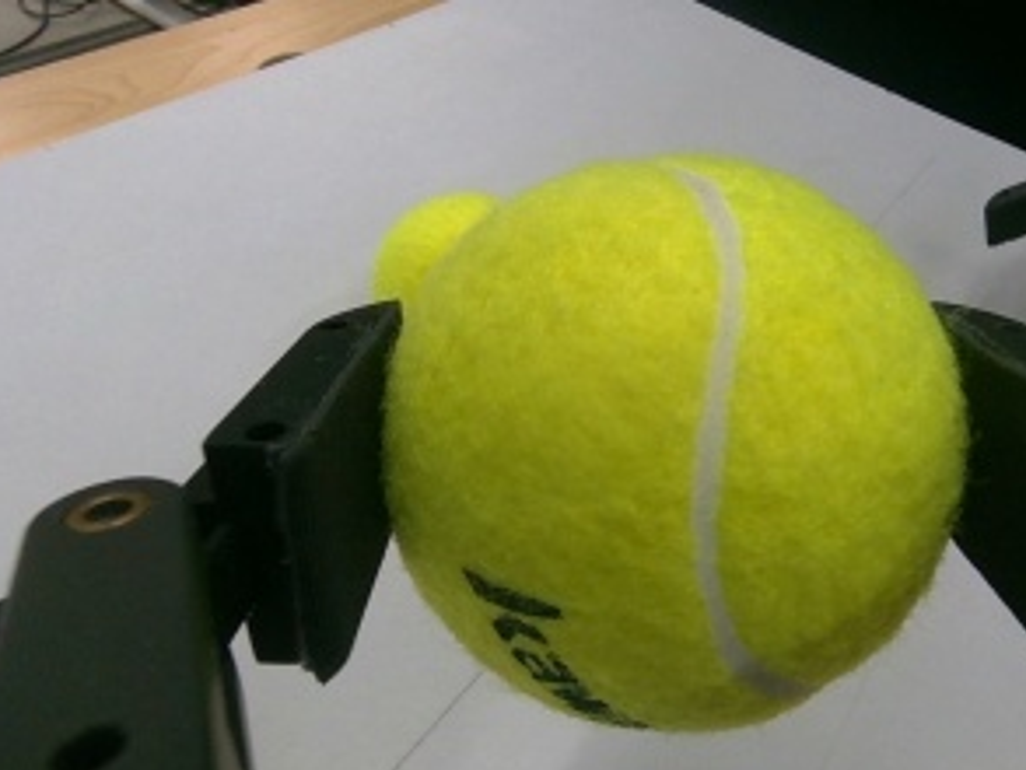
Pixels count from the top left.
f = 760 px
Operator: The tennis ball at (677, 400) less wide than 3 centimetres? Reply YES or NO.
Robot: NO.
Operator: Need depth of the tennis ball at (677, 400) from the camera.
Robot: 58 millimetres.
